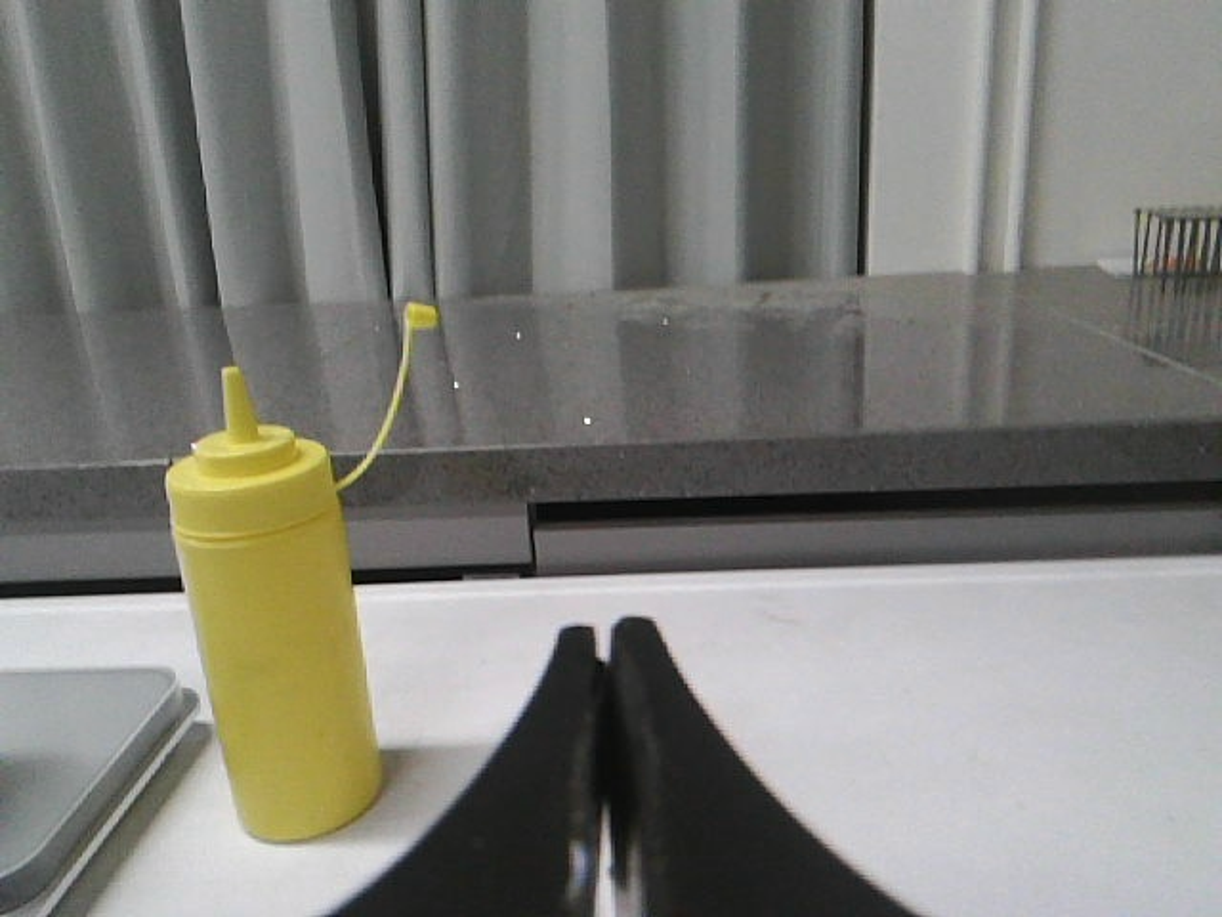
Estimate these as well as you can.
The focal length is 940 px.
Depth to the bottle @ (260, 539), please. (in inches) Roughly 13.9in.
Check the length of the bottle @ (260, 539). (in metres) Roughly 0.198m.
